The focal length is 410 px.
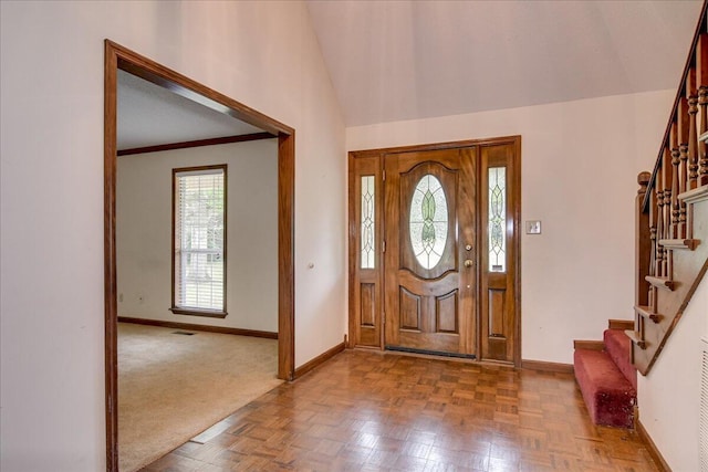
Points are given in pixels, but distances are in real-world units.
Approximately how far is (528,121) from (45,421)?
3.93 m

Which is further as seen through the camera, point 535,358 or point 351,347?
point 351,347

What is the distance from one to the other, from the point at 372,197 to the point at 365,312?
47.8 inches

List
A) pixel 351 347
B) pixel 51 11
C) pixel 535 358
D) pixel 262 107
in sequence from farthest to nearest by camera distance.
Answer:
1. pixel 351 347
2. pixel 535 358
3. pixel 262 107
4. pixel 51 11

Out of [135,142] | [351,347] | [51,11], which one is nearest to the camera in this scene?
[51,11]

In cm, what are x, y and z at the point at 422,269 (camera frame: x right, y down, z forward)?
(68, 33, 410)

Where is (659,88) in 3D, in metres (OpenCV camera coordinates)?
(2.48, -1.19, 3.34)

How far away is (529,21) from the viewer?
320 cm

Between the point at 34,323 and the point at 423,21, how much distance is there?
328 cm

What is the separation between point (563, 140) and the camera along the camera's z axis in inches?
142

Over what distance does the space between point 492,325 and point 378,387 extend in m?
1.32

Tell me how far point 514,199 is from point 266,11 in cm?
259

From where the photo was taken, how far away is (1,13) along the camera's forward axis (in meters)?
1.47

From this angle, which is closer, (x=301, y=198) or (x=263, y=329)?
(x=301, y=198)

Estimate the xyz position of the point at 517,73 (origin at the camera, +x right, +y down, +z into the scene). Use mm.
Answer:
(1402, -1398, 3539)

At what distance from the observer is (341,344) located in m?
4.27

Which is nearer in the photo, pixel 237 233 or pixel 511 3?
pixel 511 3

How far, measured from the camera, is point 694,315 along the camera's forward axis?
1.79 m

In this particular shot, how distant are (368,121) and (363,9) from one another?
1.13m

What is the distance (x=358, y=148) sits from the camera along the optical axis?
4.37m

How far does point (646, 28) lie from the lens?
9.90 ft

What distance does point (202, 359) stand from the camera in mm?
3967

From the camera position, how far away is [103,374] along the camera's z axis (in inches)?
72.5
